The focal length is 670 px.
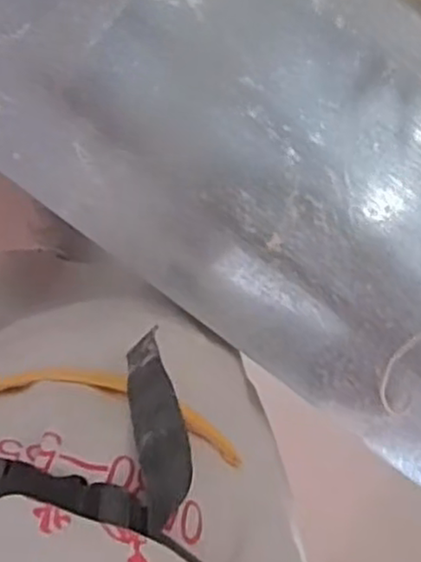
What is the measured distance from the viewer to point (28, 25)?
598 mm

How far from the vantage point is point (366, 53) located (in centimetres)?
61.1

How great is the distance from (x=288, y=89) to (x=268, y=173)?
8.3cm

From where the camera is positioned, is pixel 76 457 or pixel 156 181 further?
pixel 156 181

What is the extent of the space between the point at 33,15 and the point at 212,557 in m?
0.473

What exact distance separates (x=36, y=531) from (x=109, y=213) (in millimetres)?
376

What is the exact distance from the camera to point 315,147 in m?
0.625

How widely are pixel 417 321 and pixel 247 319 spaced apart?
0.165 metres

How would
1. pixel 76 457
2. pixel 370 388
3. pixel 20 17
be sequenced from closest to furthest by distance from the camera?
1. pixel 76 457
2. pixel 20 17
3. pixel 370 388

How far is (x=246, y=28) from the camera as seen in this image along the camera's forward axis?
60.0 cm

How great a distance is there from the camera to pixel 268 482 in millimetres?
537

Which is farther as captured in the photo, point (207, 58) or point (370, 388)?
point (370, 388)

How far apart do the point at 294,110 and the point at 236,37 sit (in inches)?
3.50

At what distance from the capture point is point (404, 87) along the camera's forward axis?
61.3 cm

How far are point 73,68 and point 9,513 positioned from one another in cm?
42.3

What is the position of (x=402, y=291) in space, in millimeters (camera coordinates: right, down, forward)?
(186, 7, 657)

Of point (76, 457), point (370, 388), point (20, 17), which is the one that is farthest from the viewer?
point (370, 388)

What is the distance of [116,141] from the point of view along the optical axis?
0.621 metres

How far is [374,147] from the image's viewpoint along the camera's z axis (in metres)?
0.628

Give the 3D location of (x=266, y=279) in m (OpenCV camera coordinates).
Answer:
(0.054, -0.004, 0.646)

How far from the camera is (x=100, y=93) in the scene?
0.611m

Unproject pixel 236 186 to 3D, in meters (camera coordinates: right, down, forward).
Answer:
(0.025, -0.091, 0.630)

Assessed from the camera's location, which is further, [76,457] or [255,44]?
[255,44]
